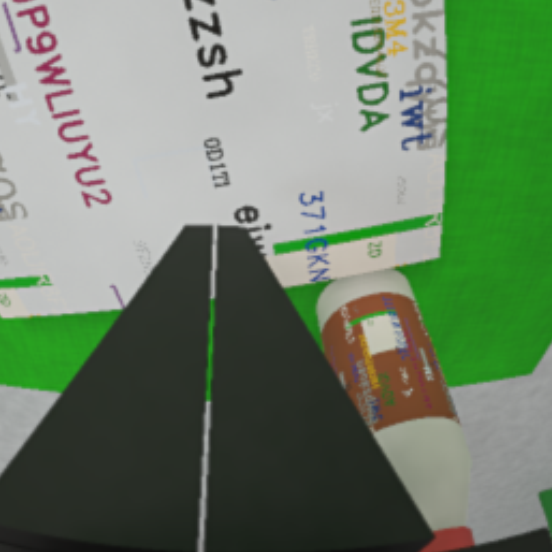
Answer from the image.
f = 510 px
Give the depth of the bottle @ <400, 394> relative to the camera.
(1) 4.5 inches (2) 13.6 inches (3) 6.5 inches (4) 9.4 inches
3

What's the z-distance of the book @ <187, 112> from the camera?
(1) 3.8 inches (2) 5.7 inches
2

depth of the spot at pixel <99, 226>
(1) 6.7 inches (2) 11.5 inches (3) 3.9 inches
1

